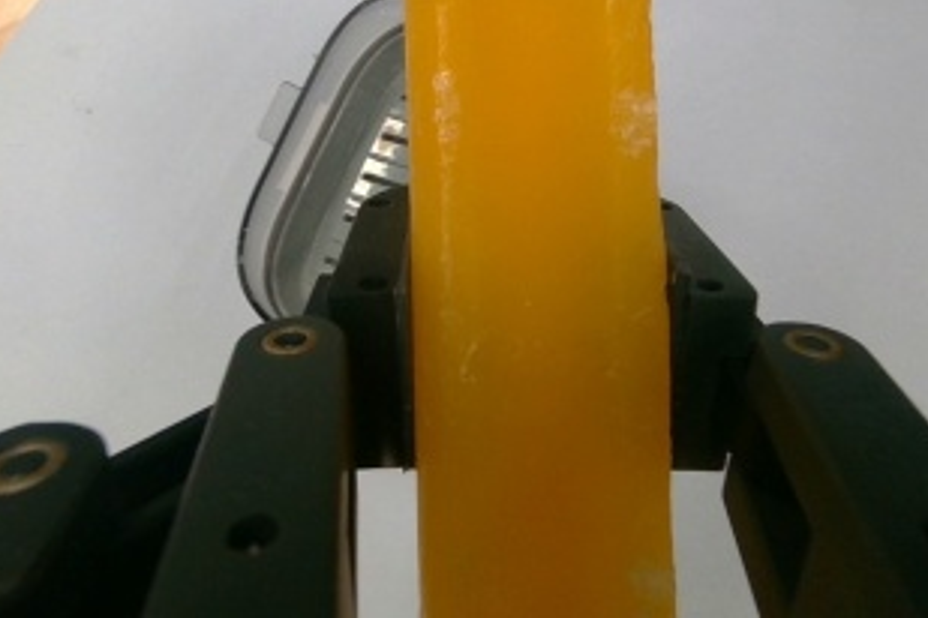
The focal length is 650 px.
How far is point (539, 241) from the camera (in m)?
0.08
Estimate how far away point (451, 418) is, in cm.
8.1
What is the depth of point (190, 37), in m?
0.28
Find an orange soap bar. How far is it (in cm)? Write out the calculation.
Position in the image: (536, 220)
Opposite edges: (414, 260), (663, 255)
Apparent size = √((663 − 414)² + (260 − 255)²) = 249 px
Real size ≈ 3.2 cm
Distance from the camera = focal length × real size ÷ apparent size = 650 × 3.2 ÷ 249 = 8.4 cm
